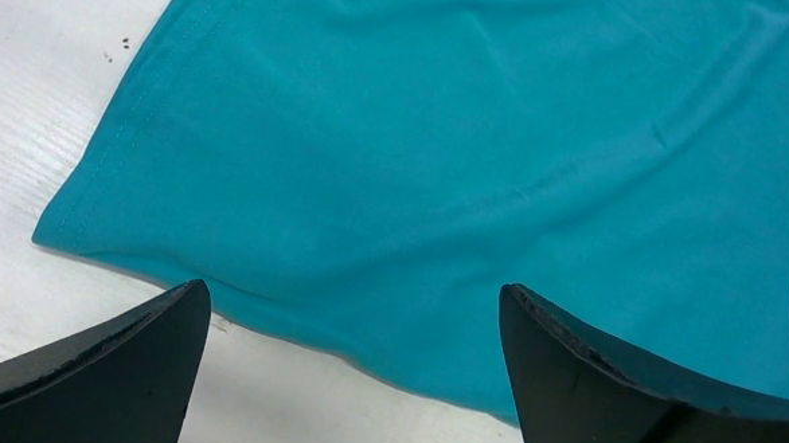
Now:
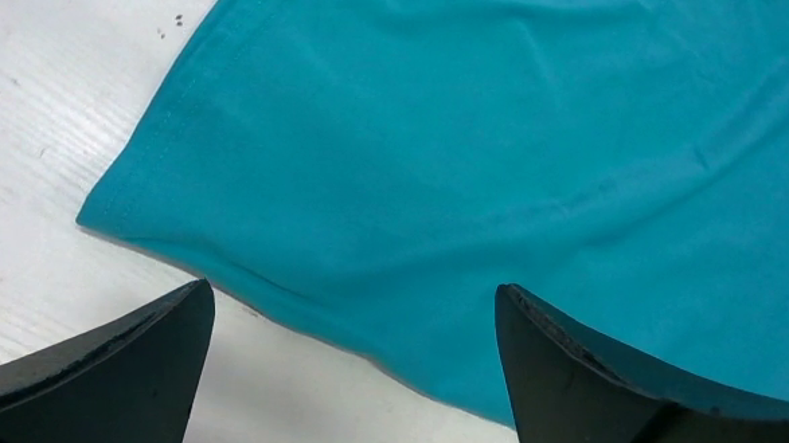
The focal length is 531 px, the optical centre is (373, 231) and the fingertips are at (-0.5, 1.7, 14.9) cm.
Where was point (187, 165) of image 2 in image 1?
[142, 179]
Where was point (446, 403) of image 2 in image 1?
[424, 396]
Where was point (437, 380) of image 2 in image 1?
[414, 374]
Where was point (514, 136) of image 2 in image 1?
[471, 126]
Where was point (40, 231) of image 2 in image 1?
out of view
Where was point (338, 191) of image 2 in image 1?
[297, 192]
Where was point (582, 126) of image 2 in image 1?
[539, 113]
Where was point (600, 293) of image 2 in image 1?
[568, 276]
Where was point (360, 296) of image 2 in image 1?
[328, 294]
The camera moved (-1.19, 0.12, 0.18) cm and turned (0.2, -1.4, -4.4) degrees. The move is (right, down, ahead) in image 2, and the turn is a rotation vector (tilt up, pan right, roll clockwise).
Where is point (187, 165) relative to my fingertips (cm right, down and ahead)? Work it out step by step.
Match in image 1: (142, 179)
Lens distortion: small
With the camera's turn undone = (142, 179) rotated by (-0.2, 1.4, 4.4) degrees = (162, 164)
Shift in x = 162 - 187 = -25 px
Pixels from centre = 162 - 373 = -211 px
Depth = (focal length * move right - pixels from centre * move ahead) / shift = (531 * (-1.19) - (-211) * 0.18) / (-25) = (-631.89 - (-37.98)) / (-25) = -593.91 / (-25) = 23.8 cm
Right of the camera = (x - centre x) * depth / focal length = (187 - 373) * 23.8 / 531 = -8.3 cm
Down from the camera = (y - centre y) * depth / focal length = (165 - 231) * 23.8 / 531 = -3.0 cm
From the fingertips = (right, down, depth) - fingertips = (-8.3, -3.0, 23.8) - (-0.5, 1.7, 14.9) = (-7.8, -4.7, 8.9) cm
Between the fingers? no
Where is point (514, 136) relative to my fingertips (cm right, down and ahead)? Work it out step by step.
Match in image 1: (471, 126)
Lens distortion: small
With the camera's turn undone = (471, 126) rotated by (-0.2, 1.4, 4.4) degrees = (492, 136)
Shift in x = 492 - 514 = -22 px
Pixels from centre = 492 - 373 = 119 px
Depth = (focal length * move right - pixels from centre * move ahead) / shift = (531 * (-1.19) - 119 * 0.18) / (-22) = (-631.89 - 21.42) / (-22) = -653.31 / (-22) = 29.7 cm
Right of the camera = (x - centre x) * depth / focal length = (514 - 373) * 29.7 / 531 = 7.9 cm
Down from the camera = (y - centre y) * depth / focal length = (136 - 231) * 29.7 / 531 = -5.3 cm
From the fingertips = (right, down, depth) - fingertips = (7.9, -5.3, 29.7) - (-0.5, 1.7, 14.9) = (8.4, -7.0, 14.8) cm
Between the fingers? no
